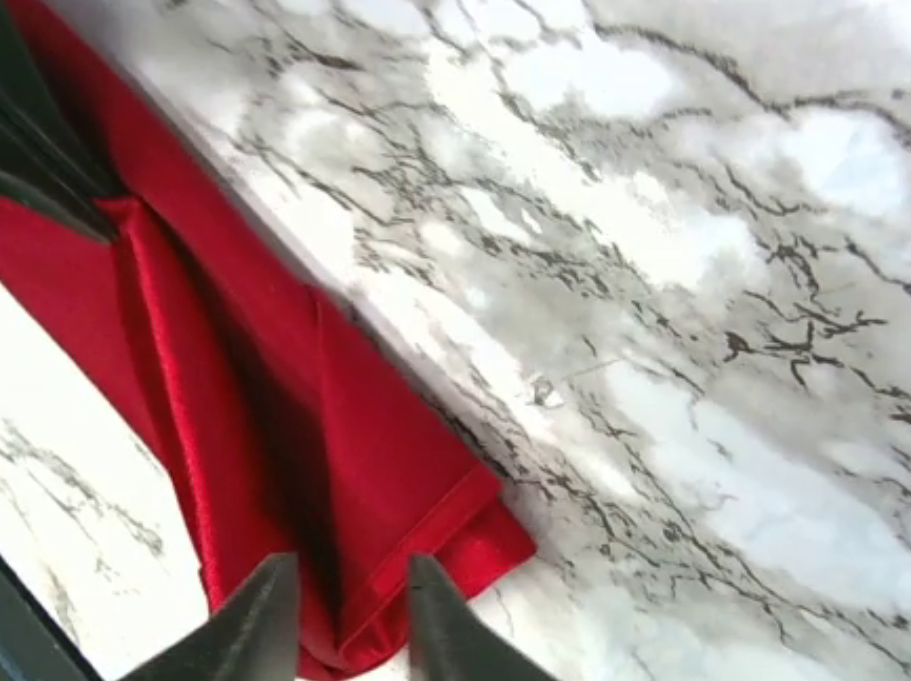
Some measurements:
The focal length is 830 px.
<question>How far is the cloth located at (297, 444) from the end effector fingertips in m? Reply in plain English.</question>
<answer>About 0.081 metres.</answer>
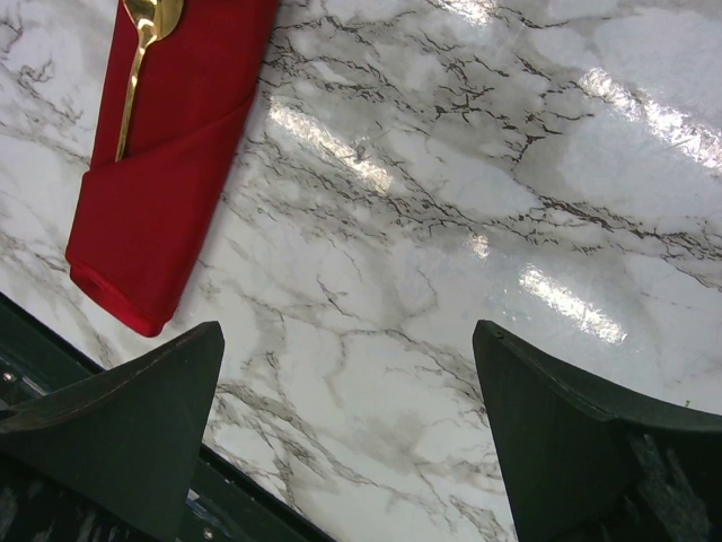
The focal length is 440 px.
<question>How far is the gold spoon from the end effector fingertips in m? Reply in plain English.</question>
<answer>About 0.179 metres.</answer>
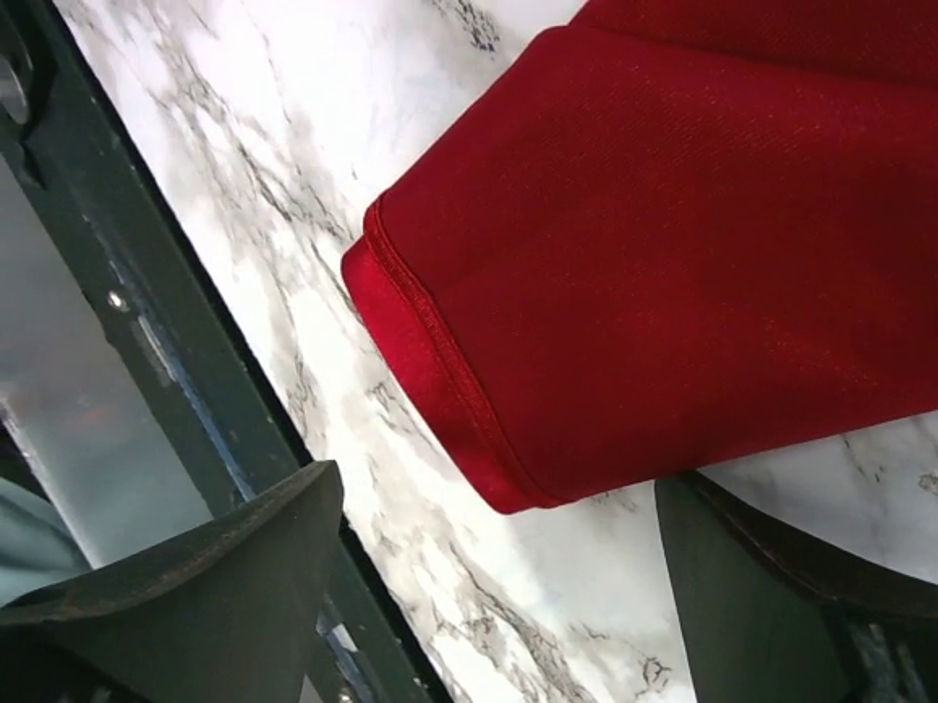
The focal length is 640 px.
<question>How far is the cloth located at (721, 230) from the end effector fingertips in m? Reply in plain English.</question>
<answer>About 0.076 metres.</answer>
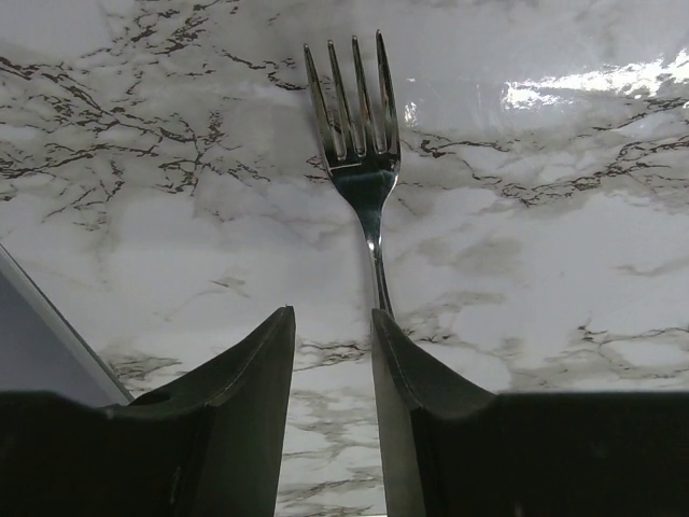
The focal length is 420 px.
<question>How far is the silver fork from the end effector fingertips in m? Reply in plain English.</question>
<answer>About 0.053 metres.</answer>
